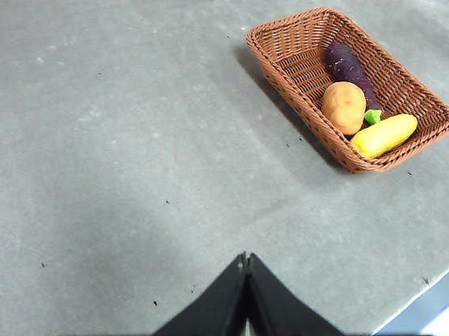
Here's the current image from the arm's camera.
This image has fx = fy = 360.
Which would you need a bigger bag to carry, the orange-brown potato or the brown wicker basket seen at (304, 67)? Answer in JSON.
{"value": "the brown wicker basket"}
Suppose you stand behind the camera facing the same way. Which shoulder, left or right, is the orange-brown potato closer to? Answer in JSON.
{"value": "right"}
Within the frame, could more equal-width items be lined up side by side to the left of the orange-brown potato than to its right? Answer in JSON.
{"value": "yes"}
